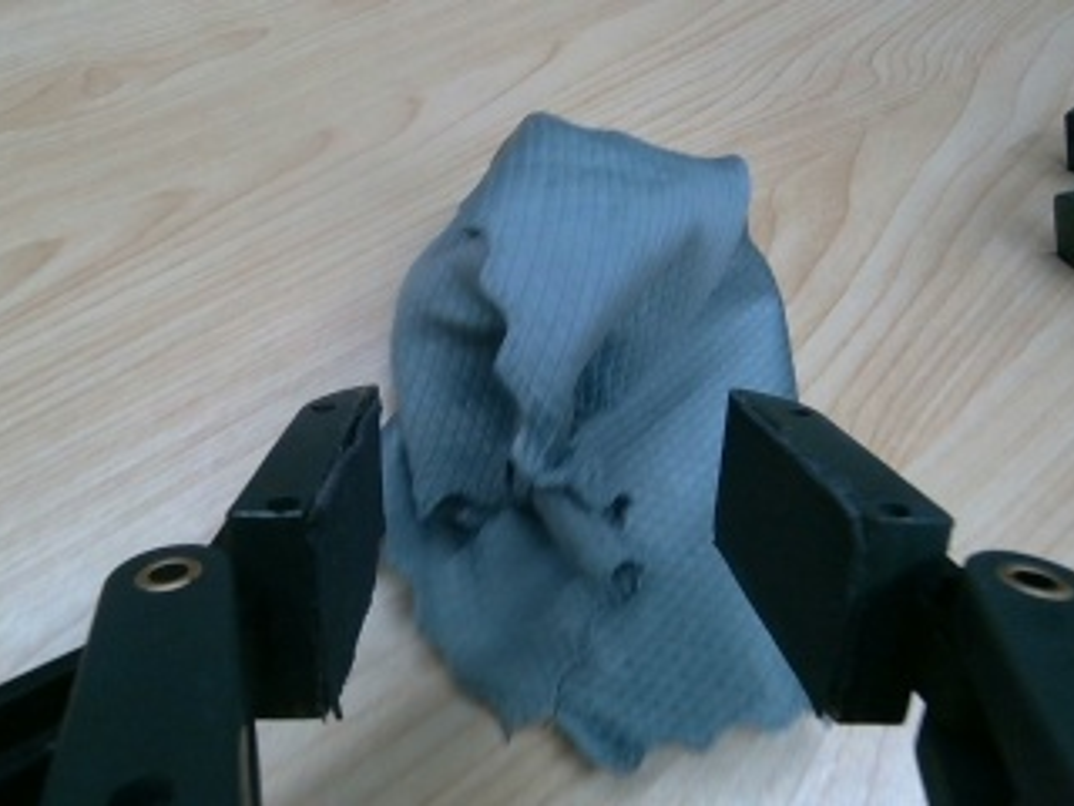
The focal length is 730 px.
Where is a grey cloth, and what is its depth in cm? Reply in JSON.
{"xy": [592, 314], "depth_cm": 11.9}
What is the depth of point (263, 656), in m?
0.076
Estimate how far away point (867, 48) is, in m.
0.287
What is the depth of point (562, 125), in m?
0.144
